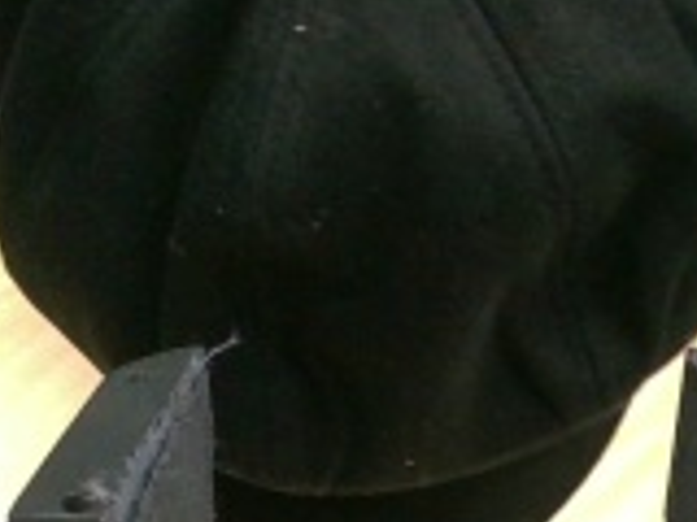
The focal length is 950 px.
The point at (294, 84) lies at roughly 8 inches from the camera.
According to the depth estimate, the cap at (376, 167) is 7 inches from the camera.
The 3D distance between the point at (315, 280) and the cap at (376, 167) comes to 1 inch.
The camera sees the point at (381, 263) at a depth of 8 inches.
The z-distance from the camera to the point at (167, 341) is 9 inches.
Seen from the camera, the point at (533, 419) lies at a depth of 9 inches.
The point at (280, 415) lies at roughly 9 inches from the camera.
